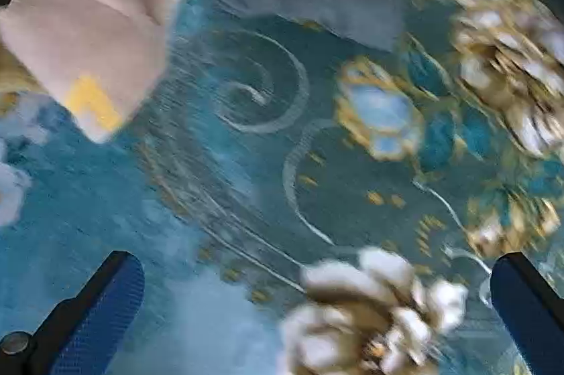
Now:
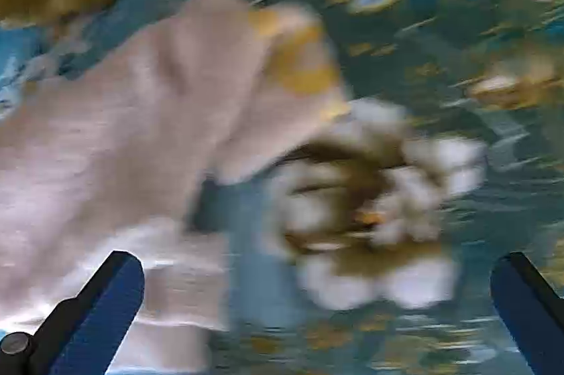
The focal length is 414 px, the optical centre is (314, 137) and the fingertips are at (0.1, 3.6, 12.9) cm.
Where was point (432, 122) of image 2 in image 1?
[433, 271]
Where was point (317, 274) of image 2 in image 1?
out of view
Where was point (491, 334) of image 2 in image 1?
out of view
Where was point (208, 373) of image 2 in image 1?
out of view
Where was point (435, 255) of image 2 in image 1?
out of view
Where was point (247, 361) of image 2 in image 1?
out of view
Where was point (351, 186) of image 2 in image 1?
[362, 327]
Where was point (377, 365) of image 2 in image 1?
out of view
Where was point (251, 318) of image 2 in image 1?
out of view
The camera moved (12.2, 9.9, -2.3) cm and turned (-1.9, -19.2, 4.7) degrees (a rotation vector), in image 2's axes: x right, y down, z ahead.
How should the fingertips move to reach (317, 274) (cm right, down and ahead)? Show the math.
Match in image 1: out of view, so can't triangulate
Depth by eye ~ 30.0 cm
Right of the camera ~ 0.2 cm
Down from the camera ~ 10.4 cm
Offset = (right, down, depth) - fingertips = (0.2, 10.4, 30.0) - (0.1, 3.6, 12.9) = (0.1, 6.8, 17.1) cm
Between the fingers? no
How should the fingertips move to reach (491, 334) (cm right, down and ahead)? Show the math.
Match in image 1: out of view, so can't triangulate
Depth by eye ~ 26.9 cm
Right of the camera ~ 13.5 cm
Down from the camera ~ 15.1 cm
Offset = (right, down, depth) - fingertips = (13.5, 15.1, 26.9) - (0.1, 3.6, 12.9) = (13.4, 11.5, 14.0) cm
Between the fingers? no
